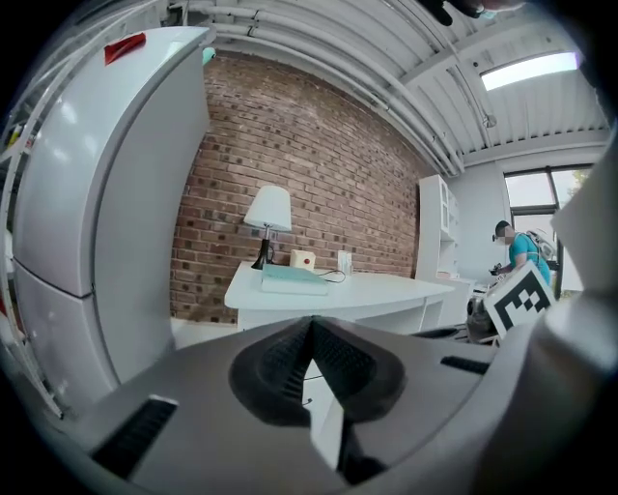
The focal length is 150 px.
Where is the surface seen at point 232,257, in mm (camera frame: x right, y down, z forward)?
(-411, 54, 729)

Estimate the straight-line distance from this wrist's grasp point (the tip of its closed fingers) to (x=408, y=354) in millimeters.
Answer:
71

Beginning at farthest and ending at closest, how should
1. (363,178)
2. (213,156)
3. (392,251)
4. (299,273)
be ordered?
(392,251) → (363,178) → (213,156) → (299,273)

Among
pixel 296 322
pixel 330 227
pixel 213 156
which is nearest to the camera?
pixel 296 322

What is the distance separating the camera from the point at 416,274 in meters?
1.379

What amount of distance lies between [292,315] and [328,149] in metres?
1.098

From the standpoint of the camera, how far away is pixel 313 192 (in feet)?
2.994

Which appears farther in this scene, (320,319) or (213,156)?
(213,156)

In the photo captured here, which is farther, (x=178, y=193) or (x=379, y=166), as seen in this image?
(x=379, y=166)

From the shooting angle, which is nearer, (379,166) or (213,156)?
(213,156)

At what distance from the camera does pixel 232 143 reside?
68.4 cm

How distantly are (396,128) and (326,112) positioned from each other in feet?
3.558

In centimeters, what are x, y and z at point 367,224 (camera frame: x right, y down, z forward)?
(47.3, -18.5, 112.1)

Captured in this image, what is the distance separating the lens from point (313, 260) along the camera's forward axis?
2.539ft

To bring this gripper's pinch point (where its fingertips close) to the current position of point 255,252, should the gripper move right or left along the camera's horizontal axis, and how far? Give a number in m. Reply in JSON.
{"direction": "left", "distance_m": 0.304}

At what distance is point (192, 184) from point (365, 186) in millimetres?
1200

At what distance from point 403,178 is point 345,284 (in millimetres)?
1507

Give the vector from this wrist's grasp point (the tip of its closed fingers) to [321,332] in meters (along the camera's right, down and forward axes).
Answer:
(0.001, 0.006, -0.016)

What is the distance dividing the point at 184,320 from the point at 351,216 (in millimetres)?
1262

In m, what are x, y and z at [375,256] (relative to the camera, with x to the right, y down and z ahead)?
(0.562, 0.077, 1.169)

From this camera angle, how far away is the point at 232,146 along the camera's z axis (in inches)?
27.03

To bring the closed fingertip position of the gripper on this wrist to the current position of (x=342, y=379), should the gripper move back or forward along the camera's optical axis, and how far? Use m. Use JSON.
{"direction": "back", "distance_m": 0.040}

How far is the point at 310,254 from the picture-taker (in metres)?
0.774

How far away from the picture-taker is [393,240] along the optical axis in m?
1.273

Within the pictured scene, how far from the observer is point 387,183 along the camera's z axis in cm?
122.8

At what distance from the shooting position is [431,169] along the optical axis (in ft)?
5.651

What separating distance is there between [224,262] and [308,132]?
3.319 ft
